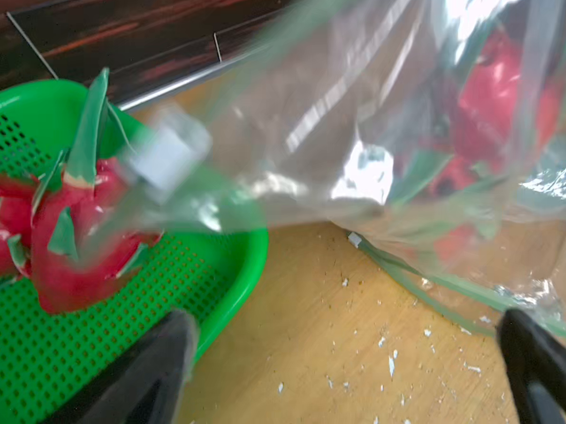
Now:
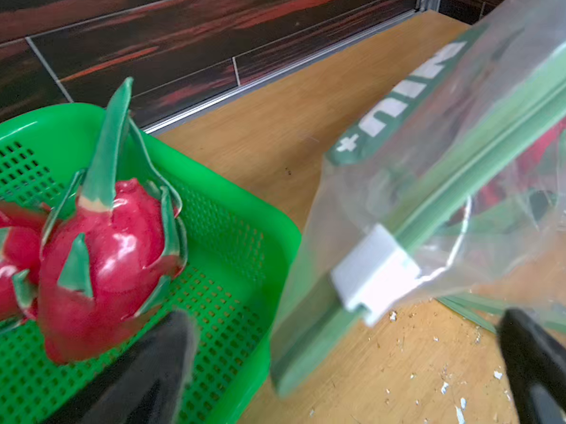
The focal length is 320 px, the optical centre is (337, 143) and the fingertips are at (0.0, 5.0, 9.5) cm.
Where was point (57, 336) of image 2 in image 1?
[49, 292]
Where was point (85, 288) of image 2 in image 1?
[71, 253]
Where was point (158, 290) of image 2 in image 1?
[138, 255]
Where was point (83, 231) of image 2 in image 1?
[69, 204]
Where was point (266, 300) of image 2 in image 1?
[233, 265]
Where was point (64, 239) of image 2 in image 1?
[52, 210]
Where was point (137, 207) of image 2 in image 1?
[117, 184]
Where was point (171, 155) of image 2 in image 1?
[149, 134]
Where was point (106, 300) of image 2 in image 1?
[90, 263]
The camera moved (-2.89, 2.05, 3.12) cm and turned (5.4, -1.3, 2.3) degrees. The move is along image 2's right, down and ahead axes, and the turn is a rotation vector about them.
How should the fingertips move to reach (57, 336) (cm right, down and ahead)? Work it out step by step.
Same point in image 1: (49, 292)
Lens distortion: small
Without the rotation = (49, 292) rotated by (-5.4, 1.3, -2.3) degrees = (54, 339)
Disparity in x = 54 - 57 = -3 px, too small to triangulate
Depth by eye: about 21.2 cm
Right of the camera: about -18.7 cm
Down from the camera: about 12.0 cm
Offset = (right, down, depth) - fingertips = (-18.7, 12.0, 21.2) - (0.0, 5.0, 9.5) = (-18.7, 7.0, 11.7) cm
Between the fingers? no
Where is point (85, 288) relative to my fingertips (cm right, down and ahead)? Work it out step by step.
Same point in image 1: (71, 253)
Lens distortion: small
Without the rotation = (71, 253) rotated by (-5.4, 1.3, -2.3) degrees = (78, 296)
Disparity in y = 296 - 288 = 8 px, too small to triangulate
Depth by eye: about 21.4 cm
Right of the camera: about -17.0 cm
Down from the camera: about 9.1 cm
Offset = (right, down, depth) - fingertips = (-17.0, 9.1, 21.4) - (0.0, 5.0, 9.5) = (-17.0, 4.1, 11.9) cm
Between the fingers? no
